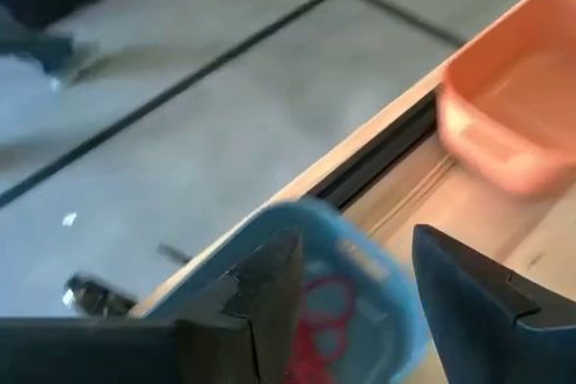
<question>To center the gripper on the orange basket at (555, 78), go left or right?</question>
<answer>My answer: right.</answer>
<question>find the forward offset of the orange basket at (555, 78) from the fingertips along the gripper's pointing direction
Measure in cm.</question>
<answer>Roughly 21 centimeters ahead of the tips.</answer>
